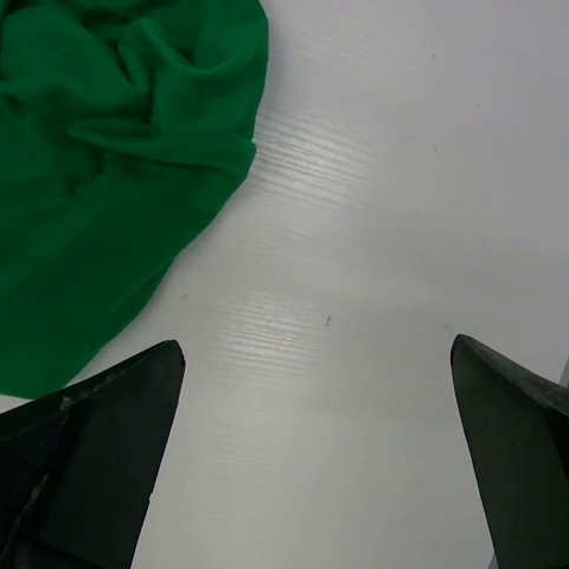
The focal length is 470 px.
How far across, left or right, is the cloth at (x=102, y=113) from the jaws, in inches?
3.6 inches to the left
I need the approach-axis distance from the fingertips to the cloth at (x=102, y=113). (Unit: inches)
4.0 inches
